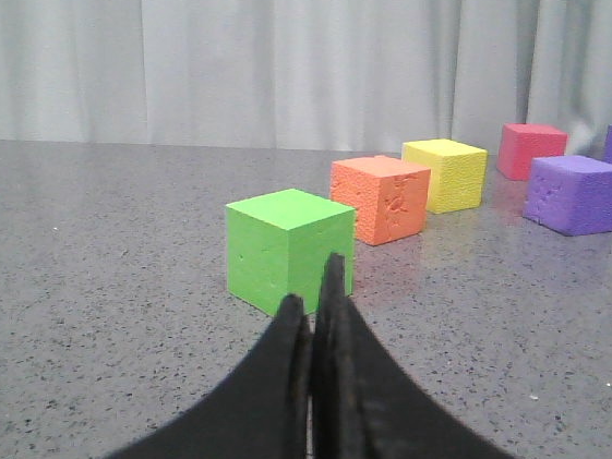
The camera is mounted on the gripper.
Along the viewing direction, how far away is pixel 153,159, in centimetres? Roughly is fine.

Approximately 70 cm

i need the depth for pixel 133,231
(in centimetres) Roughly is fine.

Approximately 46 cm

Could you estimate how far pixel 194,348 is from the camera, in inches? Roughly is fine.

Approximately 12 in

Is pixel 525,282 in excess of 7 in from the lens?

Yes

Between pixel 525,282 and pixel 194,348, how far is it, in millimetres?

Approximately 238 mm

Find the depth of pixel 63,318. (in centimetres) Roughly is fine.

Approximately 33 cm

